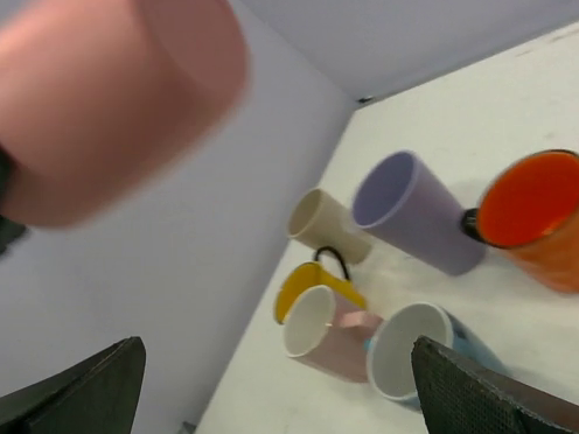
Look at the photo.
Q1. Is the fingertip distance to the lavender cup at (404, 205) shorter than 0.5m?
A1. Yes.

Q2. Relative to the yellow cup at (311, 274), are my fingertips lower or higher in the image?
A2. Lower.

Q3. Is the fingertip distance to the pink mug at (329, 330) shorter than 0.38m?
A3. Yes.

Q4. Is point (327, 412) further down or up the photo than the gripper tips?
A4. Down.

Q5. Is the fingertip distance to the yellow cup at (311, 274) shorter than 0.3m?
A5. No.

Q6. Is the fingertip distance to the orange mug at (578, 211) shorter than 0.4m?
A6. Yes.

